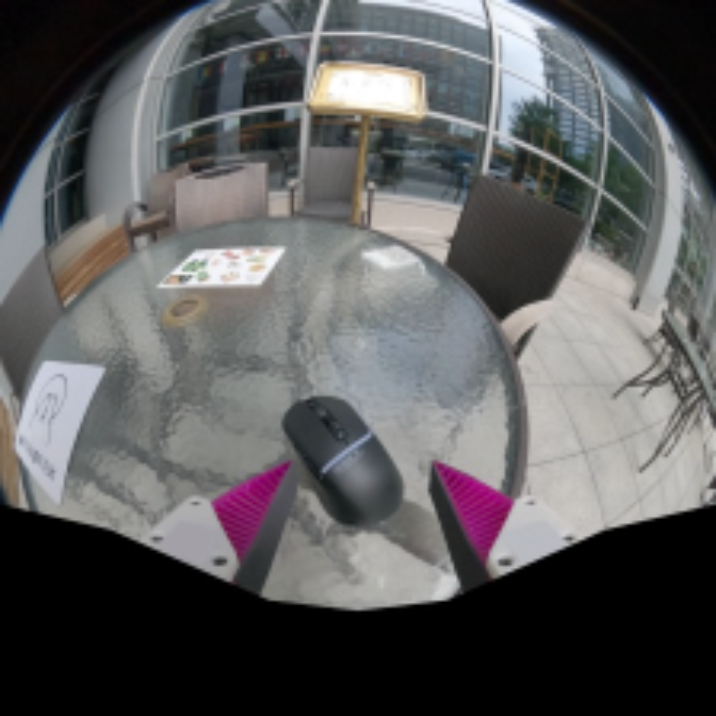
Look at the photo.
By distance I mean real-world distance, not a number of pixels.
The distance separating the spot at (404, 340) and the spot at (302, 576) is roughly 27.2 cm.
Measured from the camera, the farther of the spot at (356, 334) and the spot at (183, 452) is the spot at (356, 334).
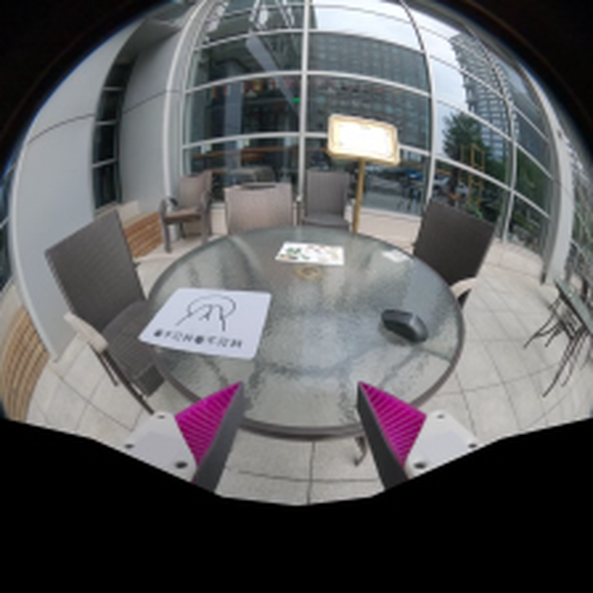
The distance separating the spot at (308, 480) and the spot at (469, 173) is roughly 407.8 cm.
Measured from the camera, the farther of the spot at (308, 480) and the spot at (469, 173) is the spot at (469, 173).
